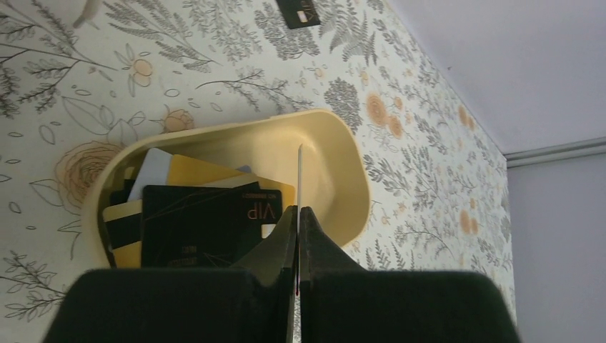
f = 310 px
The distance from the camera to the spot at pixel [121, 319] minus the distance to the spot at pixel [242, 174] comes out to -16 centimeters.
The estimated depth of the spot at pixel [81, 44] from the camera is 17 centimeters.
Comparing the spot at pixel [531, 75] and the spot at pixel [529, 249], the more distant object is the spot at pixel [529, 249].
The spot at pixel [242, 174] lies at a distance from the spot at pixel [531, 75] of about 55 centimeters.
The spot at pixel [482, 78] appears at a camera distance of 54 centimeters.
